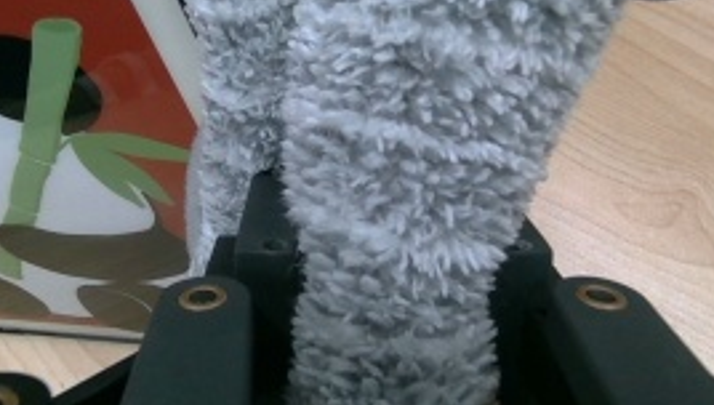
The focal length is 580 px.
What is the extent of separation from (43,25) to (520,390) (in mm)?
98

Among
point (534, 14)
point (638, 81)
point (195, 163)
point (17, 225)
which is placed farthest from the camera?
point (638, 81)

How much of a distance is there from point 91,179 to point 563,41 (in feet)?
0.371

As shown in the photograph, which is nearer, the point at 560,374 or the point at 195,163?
the point at 560,374

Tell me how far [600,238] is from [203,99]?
0.558 feet

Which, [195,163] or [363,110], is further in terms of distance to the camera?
[195,163]

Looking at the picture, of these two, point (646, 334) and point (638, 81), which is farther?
point (638, 81)

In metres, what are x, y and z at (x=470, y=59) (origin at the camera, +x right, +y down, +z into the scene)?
(0.013, -0.017, 0.068)

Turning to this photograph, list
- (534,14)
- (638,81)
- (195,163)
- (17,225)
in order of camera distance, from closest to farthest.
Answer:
(534,14), (195,163), (17,225), (638,81)

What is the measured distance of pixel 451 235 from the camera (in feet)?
0.246

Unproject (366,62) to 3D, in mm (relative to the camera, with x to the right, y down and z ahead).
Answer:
(1, -17, 70)

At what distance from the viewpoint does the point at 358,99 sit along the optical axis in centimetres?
7.1

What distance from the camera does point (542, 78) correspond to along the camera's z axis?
70 millimetres

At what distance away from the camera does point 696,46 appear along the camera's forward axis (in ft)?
0.739

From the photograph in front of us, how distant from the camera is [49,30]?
0.322ft

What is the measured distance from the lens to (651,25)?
0.230 m

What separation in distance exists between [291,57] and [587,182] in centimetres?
17.3

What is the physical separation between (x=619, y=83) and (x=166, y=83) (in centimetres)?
19.3

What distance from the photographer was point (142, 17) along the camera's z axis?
0.260 feet

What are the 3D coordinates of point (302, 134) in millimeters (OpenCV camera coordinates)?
(-7, -9, 76)

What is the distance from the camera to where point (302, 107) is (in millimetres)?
75

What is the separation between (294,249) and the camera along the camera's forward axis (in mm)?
78

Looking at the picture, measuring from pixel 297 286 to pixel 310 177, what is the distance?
0.049ft
